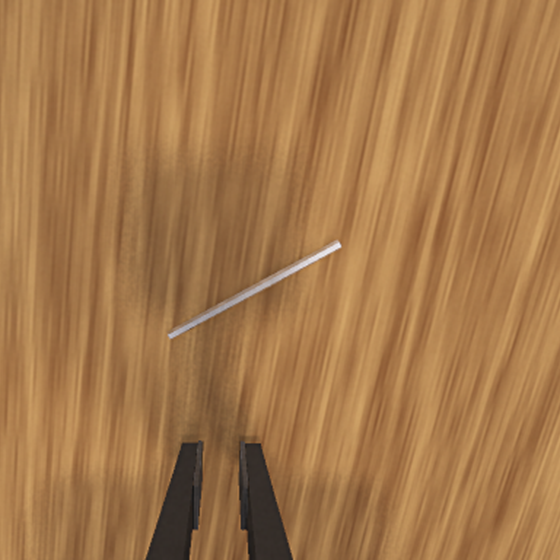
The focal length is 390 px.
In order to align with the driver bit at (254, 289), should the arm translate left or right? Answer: right
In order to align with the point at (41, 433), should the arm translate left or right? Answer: left
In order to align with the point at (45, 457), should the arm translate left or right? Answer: left
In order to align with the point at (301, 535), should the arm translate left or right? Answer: right
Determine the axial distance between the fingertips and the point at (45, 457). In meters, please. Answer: 0.005 meters
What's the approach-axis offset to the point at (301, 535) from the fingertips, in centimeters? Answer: 0.6 centimeters
